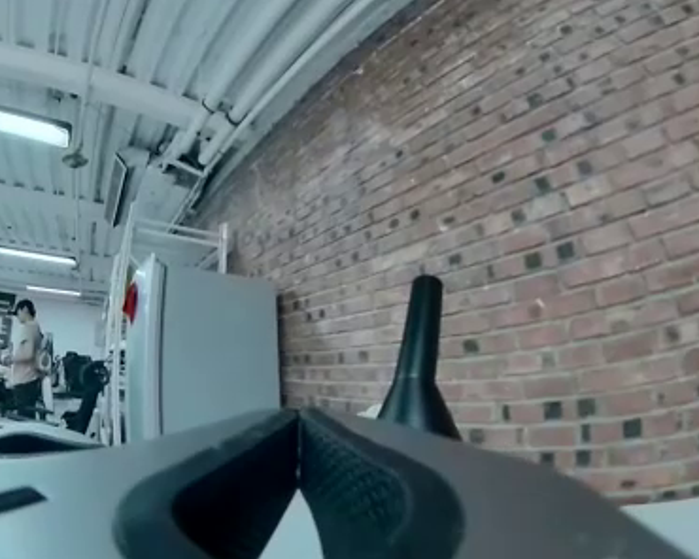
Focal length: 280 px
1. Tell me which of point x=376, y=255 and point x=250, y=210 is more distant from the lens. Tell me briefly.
Point x=250, y=210 sits farther back.
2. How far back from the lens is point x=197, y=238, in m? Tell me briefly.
The camera is 1.55 m from point x=197, y=238.
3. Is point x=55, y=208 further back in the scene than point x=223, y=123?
yes
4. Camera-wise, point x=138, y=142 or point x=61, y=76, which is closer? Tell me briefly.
Point x=61, y=76 sits closer.
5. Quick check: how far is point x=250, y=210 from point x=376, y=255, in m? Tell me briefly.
Around 0.99 m.
